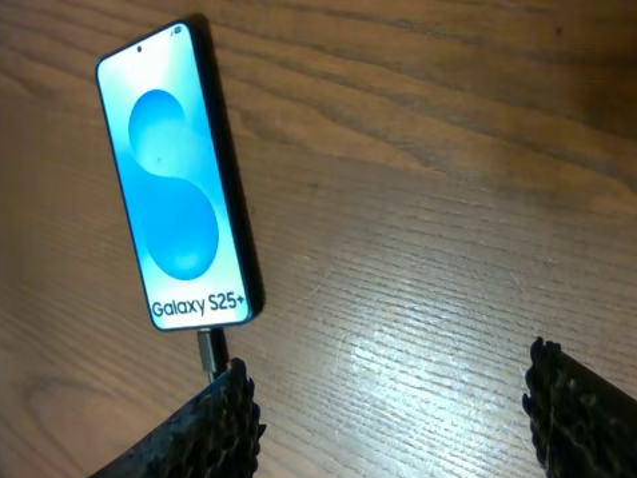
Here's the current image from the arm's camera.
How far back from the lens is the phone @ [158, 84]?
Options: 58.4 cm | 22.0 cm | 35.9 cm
22.0 cm
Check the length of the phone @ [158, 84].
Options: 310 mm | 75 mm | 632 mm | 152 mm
152 mm
